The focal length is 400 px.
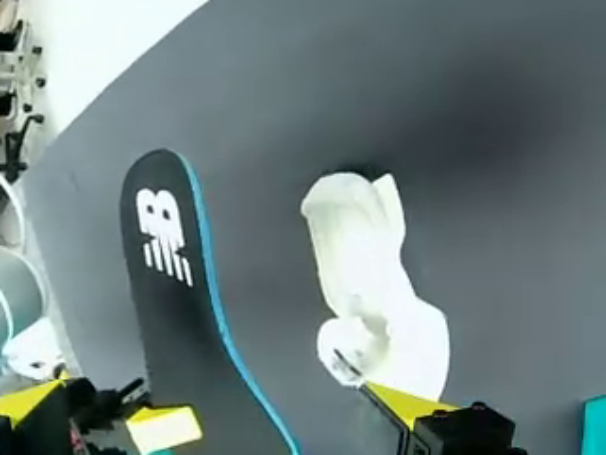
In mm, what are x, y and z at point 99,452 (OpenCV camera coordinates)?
(-135, 160, 220)

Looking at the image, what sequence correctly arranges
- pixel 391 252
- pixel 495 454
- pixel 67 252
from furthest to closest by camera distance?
pixel 67 252
pixel 391 252
pixel 495 454

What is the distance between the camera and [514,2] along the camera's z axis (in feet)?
1.14

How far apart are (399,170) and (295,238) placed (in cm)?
16.0

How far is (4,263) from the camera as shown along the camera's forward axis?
357 mm

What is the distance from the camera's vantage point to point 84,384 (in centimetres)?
26.6

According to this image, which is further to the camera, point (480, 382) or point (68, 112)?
point (68, 112)

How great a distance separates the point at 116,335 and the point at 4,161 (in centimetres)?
223.0

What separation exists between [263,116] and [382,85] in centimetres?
16.2

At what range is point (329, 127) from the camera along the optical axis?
0.47 metres

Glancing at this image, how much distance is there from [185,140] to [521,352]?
535mm

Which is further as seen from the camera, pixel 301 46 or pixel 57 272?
pixel 57 272

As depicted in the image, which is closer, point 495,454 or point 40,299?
point 495,454

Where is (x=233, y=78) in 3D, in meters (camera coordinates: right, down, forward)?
(-0.089, -0.205, 0.515)

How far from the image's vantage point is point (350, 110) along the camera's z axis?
1.491ft

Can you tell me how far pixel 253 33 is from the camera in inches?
19.27

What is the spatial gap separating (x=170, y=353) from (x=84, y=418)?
3.68 inches

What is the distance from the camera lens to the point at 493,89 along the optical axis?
0.38 meters

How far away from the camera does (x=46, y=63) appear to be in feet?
6.37

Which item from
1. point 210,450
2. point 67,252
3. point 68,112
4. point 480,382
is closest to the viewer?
point 210,450

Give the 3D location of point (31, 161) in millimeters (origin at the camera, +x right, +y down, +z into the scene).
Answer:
(-1731, -451, 2123)

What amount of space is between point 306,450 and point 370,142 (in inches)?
17.83

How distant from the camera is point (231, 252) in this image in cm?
56.0
